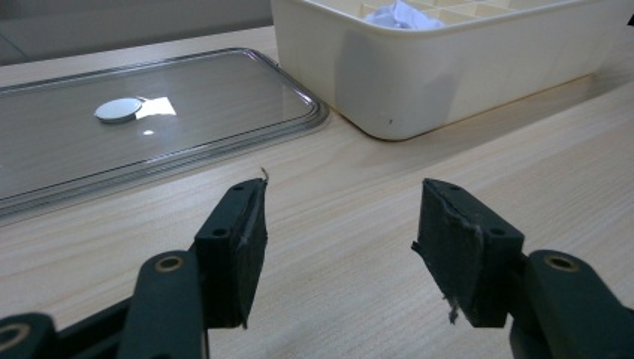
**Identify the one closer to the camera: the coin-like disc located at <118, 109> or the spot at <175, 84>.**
The coin-like disc located at <118, 109>.

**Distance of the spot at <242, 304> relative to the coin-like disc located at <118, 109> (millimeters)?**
Approximately 250 millimeters.

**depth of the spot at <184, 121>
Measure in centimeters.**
Approximately 25.3 centimeters.

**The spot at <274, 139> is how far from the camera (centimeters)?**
Approximately 23.0 centimeters.

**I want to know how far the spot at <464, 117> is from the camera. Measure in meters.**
Approximately 0.245 meters.

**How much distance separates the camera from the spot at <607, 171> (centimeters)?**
Approximately 20.3 centimeters.

